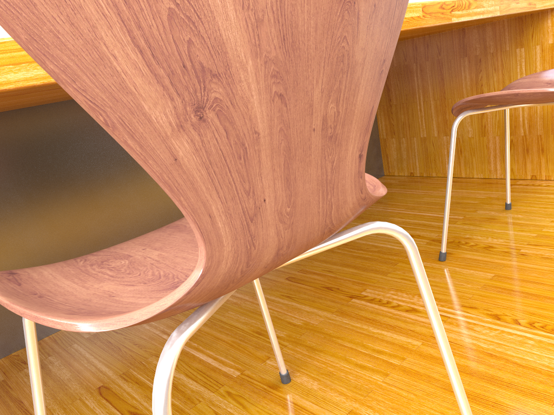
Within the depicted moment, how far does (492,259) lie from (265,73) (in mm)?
1021

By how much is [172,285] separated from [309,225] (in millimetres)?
129

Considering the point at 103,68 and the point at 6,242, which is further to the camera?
the point at 6,242

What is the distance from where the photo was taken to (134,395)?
0.90 meters

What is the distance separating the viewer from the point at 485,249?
122 centimetres

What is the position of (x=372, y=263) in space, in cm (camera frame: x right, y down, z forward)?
(25, 15, 127)

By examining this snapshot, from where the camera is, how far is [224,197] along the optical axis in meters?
0.32

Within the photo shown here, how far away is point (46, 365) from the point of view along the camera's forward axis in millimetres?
1073

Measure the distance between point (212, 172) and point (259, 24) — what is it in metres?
0.10

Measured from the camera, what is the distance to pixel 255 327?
106cm

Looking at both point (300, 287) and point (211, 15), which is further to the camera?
point (300, 287)

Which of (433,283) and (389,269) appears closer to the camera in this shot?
(433,283)

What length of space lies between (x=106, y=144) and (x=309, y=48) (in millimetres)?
1056

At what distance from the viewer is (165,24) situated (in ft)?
0.87

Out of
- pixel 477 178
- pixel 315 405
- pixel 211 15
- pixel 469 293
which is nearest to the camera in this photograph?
pixel 211 15

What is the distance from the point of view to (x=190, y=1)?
269 millimetres

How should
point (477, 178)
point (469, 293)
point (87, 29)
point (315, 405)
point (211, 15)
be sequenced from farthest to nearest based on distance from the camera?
point (477, 178), point (469, 293), point (315, 405), point (211, 15), point (87, 29)

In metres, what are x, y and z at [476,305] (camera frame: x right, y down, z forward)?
(0.41, 0.20, 0.98)

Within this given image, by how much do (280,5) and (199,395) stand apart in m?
0.74

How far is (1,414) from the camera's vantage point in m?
0.92

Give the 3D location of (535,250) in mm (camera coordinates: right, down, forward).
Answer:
(628, 106, 1164)

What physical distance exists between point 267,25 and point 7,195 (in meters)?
1.04

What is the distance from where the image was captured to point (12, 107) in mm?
979
